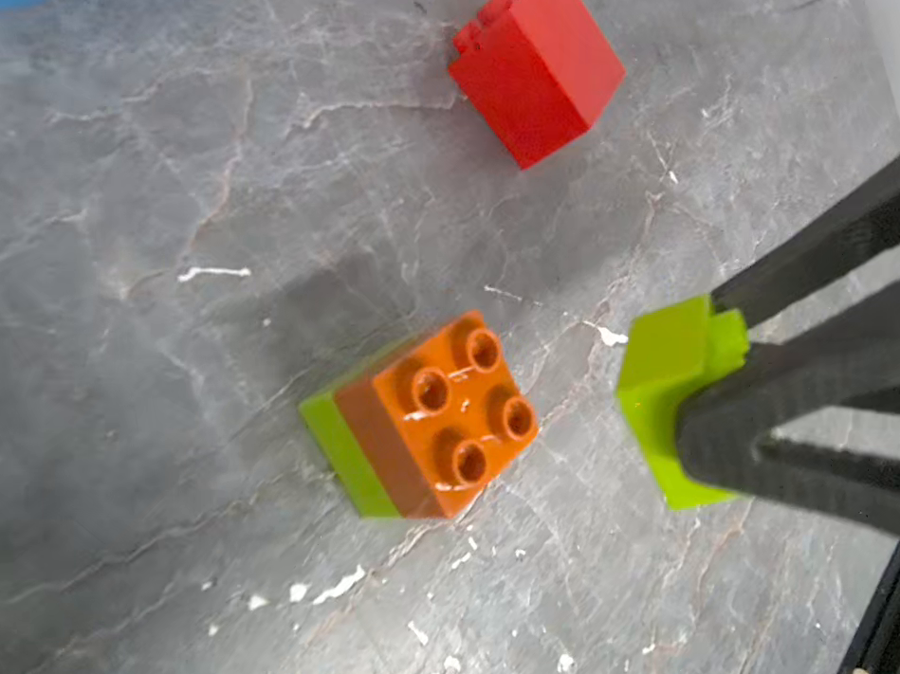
> teleop here, will the red brick seen at (540,67) fit between the pads at 8.5 centimeters open? Format: JSON
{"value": true}
> Which of the lime brick seen at (663,391) or the red brick seen at (540,67) is the shorter distance from the camera? Format: JSON
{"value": "lime brick"}
> how far away is the lime brick seen at (663,391) from the red brick seen at (540,67)
Give it in centimeters. Format: JSON
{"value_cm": 10.4}
